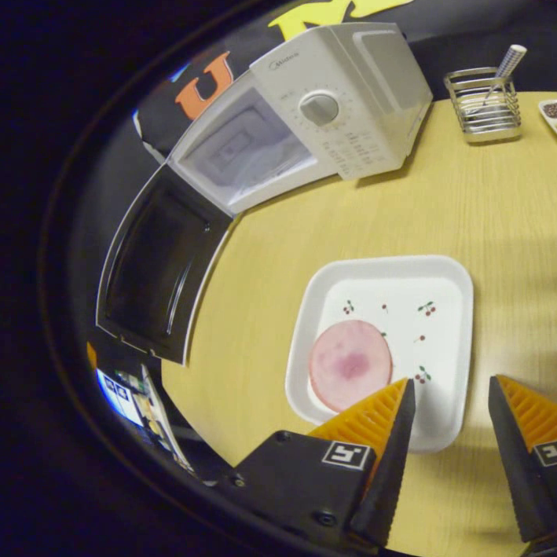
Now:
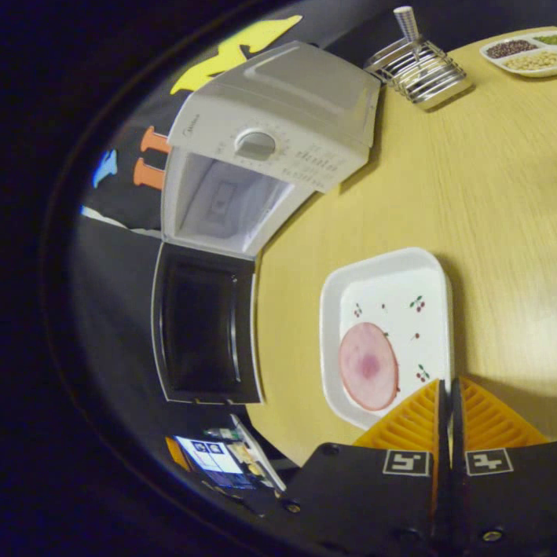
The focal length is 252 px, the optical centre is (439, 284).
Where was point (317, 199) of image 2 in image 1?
[329, 183]
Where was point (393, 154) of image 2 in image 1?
[423, 171]
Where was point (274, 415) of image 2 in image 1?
[191, 383]
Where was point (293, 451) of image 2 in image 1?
[205, 425]
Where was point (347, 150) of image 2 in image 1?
[389, 150]
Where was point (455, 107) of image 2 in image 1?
[496, 150]
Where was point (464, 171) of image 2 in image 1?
[489, 210]
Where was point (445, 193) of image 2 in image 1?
[466, 222]
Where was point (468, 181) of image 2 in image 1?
[490, 219]
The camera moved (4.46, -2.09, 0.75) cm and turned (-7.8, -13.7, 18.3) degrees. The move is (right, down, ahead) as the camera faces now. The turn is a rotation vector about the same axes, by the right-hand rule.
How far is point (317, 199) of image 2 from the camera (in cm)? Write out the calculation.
In image 1: (329, 183)
Lens distortion: too large to triangulate
Depth by eye ≈ 33.8 cm
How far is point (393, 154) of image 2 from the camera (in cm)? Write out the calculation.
In image 1: (423, 171)
Lens distortion: too large to triangulate
Depth by eye ≈ 25.3 cm
